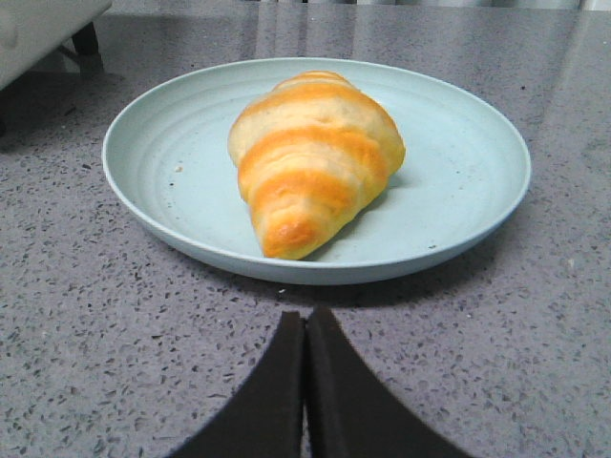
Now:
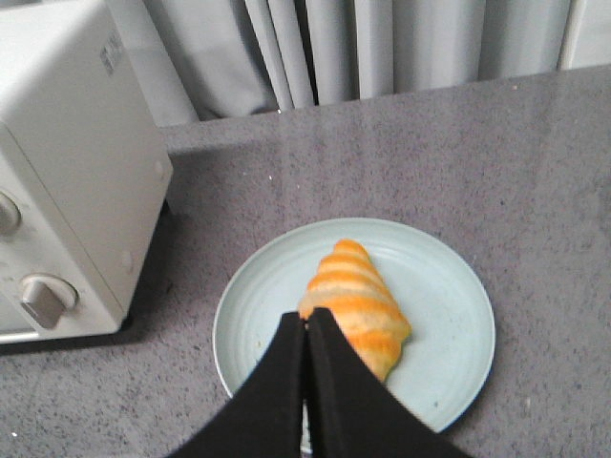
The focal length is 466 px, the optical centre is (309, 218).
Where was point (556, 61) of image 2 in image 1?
[577, 4]
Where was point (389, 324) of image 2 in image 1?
[378, 128]
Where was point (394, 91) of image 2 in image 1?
[396, 3]
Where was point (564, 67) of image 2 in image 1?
[586, 8]
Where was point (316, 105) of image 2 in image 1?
[304, 2]
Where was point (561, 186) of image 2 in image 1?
[594, 83]
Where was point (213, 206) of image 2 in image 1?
[156, 56]
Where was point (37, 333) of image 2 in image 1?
out of view
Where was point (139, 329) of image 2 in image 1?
[11, 142]
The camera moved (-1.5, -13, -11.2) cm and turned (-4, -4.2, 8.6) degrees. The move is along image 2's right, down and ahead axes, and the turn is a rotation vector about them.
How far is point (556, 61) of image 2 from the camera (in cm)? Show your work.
Same point in image 1: (577, 4)
Lens distortion: small
With the camera's turn undone = (577, 4) rotated by (4, 4.2, -8.6) degrees = (595, -92)
Disparity in y = -92 − 61 = -153 px
Pixels from centre = -92 − 218 = -310 px
Depth = (focal length × move down − pixels from centre × move ahead) ÷ disparity = (466 × (-13) − (-310) × (-11.2)) ÷ (-153) = (-6058 − 3472) ÷ (-153) = -9530 ÷ (-153) = 62.3 cm
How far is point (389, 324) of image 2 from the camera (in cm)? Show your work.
Same point in image 1: (378, 128)
Lens distortion: small
With the camera's turn undone = (378, 128) rotated by (4, 4.2, -8.6) degrees = (397, 80)
Disparity in y = 80 − 324 = -244 px
Pixels from centre = 80 − 218 = -138 px
Depth = (focal length × move down − pixels from centre × move ahead) ÷ disparity = (466 × (-13) − (-138) × (-11.2)) ÷ (-244) = (-6058 − 1545.6) ÷ (-244) = -7603.6 ÷ (-244) = 31.2 cm
